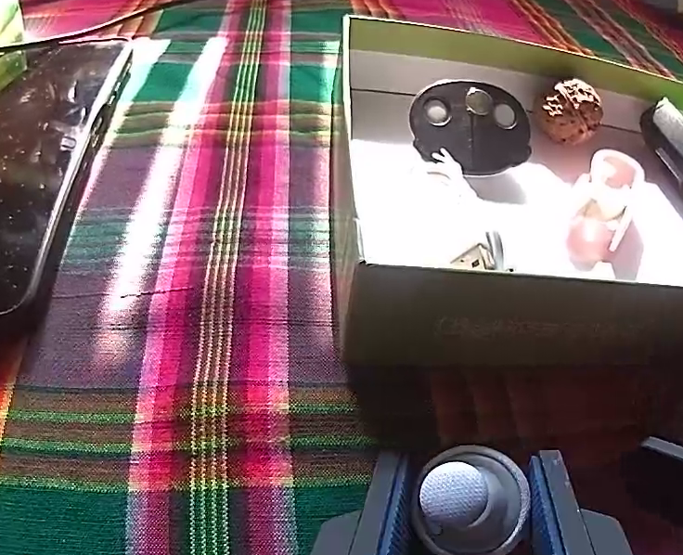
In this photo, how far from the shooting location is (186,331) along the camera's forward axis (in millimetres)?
151

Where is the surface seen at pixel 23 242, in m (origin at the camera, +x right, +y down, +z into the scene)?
(-0.097, -0.012, 0.154)

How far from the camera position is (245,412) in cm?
13.4

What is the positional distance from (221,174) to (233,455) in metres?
0.11

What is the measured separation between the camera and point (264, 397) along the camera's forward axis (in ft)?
0.45

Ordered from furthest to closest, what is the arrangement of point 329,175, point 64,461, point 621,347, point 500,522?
point 329,175
point 621,347
point 64,461
point 500,522

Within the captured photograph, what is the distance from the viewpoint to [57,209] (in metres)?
0.16

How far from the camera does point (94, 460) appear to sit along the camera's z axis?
4.85 inches

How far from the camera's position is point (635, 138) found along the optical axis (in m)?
0.25

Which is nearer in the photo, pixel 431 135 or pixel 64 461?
pixel 64 461

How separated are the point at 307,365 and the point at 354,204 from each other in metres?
0.04

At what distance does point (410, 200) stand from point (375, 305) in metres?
0.07

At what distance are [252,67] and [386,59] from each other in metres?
0.06

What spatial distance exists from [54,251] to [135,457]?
0.07 metres

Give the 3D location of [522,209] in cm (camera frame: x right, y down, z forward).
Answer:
(6.5, -2.5, 19.8)

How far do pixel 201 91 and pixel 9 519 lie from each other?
18.4 cm

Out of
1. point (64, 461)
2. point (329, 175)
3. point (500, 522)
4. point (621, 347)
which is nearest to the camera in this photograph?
point (500, 522)

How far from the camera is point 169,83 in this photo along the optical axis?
0.24 m

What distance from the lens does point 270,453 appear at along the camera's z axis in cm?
12.9

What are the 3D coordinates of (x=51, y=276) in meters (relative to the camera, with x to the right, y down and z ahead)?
(-0.089, -0.002, 0.158)

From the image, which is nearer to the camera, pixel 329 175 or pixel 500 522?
pixel 500 522

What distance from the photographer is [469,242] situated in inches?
6.46

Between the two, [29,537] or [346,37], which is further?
[346,37]
